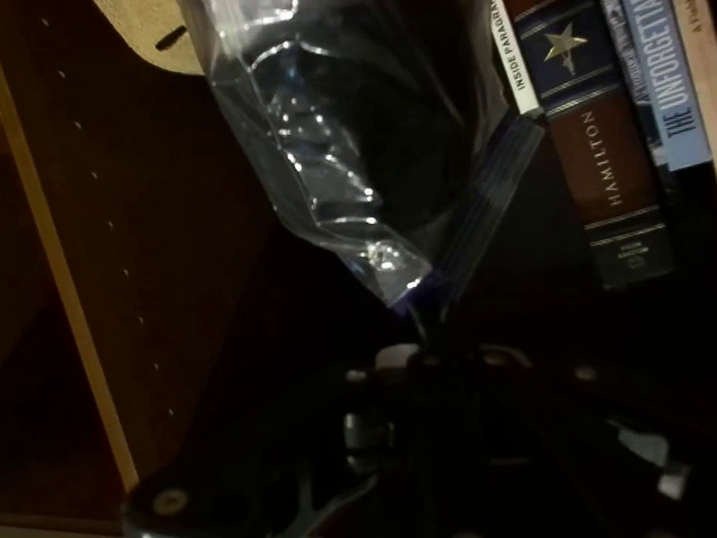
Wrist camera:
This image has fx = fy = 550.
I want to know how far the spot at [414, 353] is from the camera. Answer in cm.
That's 13.1 cm.
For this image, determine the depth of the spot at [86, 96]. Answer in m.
I'd say 0.348 m.
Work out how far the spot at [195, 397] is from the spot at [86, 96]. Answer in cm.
Straight line: 21.4 cm.
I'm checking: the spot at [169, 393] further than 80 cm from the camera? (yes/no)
no
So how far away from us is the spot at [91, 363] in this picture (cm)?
Depth: 32.2 cm.
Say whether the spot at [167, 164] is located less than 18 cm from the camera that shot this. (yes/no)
no
